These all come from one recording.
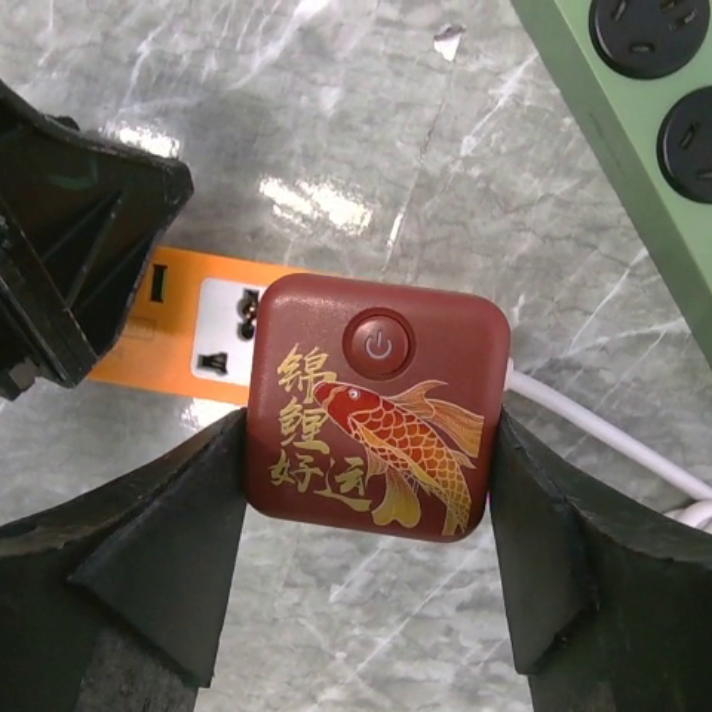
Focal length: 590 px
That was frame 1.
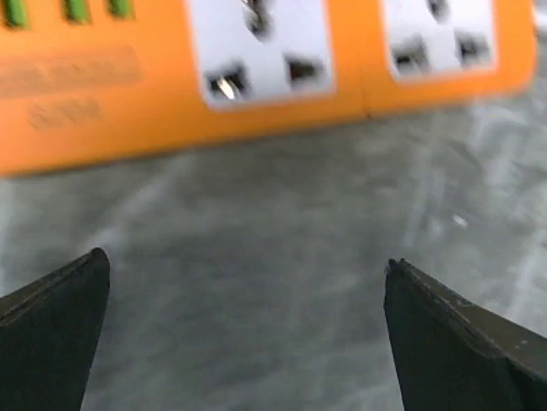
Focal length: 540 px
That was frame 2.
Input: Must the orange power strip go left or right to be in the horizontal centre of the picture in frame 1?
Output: right
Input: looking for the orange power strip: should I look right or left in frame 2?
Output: left
